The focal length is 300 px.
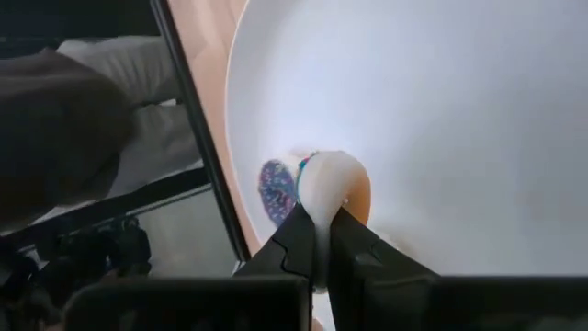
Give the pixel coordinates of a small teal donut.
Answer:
[302,165]

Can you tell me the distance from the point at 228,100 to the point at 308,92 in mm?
51

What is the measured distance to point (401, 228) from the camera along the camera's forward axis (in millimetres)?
122

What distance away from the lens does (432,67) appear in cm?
9.9

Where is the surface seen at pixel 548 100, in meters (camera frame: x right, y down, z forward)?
(0.067, -0.017, 0.077)

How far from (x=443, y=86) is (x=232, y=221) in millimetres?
232

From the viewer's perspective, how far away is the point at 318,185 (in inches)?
3.59

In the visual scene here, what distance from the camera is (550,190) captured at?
0.080 m

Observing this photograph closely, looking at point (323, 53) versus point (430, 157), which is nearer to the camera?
point (430, 157)

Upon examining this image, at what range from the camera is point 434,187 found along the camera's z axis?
0.108 meters

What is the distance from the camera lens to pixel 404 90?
10.9 centimetres

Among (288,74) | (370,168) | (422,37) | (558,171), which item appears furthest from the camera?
(288,74)

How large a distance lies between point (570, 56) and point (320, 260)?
0.274 ft

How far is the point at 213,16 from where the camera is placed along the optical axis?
21.5cm

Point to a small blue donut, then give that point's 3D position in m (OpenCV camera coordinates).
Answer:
(273,188), at (-0.012, 0.014, 0.173)

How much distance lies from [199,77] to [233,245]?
0.531ft

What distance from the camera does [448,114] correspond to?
0.323 feet

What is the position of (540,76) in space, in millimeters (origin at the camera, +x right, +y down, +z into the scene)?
(65, -23, 77)

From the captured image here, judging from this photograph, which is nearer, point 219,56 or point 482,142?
point 482,142
